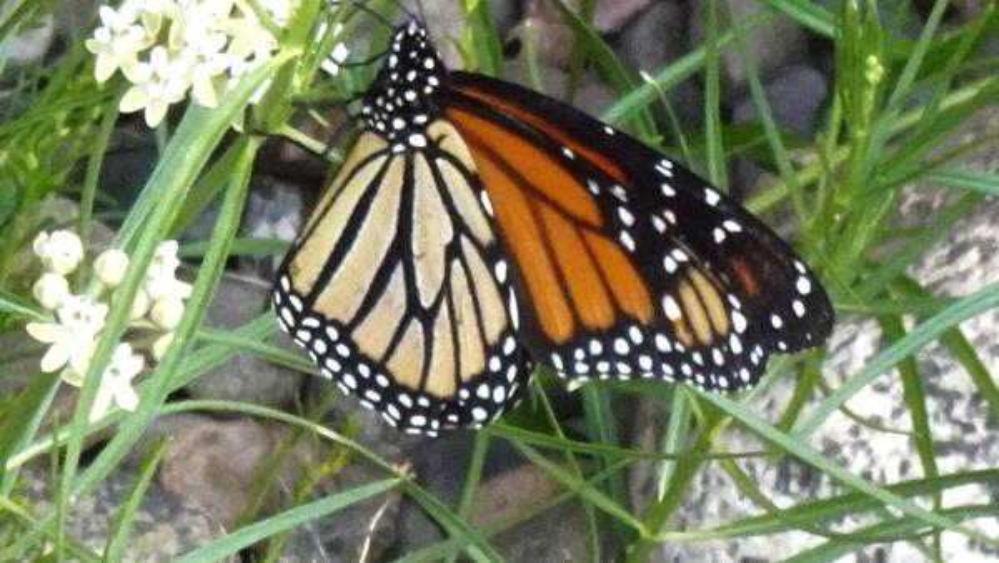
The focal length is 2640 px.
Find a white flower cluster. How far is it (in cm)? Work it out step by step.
Location: (94, 313)
Edge pixels: (75, 234), (120, 407)
Span in the image = √((120 − 75)² + (407 − 234)²) = 179 px
Real span ≈ 1.9 cm
Depth = focal length × real span ÷ span in the image = 2640 × 1.9 ÷ 179 = 28.0 cm
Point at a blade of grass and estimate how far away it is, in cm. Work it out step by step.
Location: (147, 240)
Edge pixels: (60, 490), (283, 54)
Span in the image = √((283 − 60)² + (490 − 54)²) = 490 px
Real span ≈ 4.8 cm
Depth = focal length × real span ÷ span in the image = 2640 × 4.8 ÷ 490 = 25.9 cm
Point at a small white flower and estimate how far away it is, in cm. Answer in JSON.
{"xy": [70, 333], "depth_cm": 26.9}
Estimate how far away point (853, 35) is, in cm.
30.7
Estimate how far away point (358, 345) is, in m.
0.362
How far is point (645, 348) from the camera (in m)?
0.343
